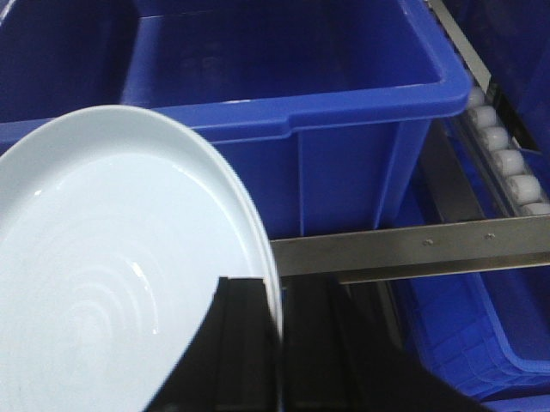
Operator: Out of the plate at <121, 267> and the point at <210, 66>, which is closer in?
Robot: The plate at <121, 267>.
Operator: Give the range difference of the point at <534, 299> relative to the point at <517, 365>.
Robot: Around 207 mm.
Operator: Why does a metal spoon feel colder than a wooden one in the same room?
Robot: Metal conducts heat away from your hand faster than wood does.
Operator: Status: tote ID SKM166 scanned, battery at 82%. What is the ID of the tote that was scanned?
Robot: SKM166
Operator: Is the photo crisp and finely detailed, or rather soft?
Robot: The photo is rather soft, with little fine detail.
Operator: distance from camera to the point at <241, 14>?
Robot: Around 665 mm.
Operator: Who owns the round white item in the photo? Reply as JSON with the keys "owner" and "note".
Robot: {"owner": null, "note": "The photo can't show who owns it."}
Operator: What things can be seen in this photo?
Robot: A white plate, blue plastic bins, metal rails, a row of small pale rollers and a dark shape at the bottom edge are in view.
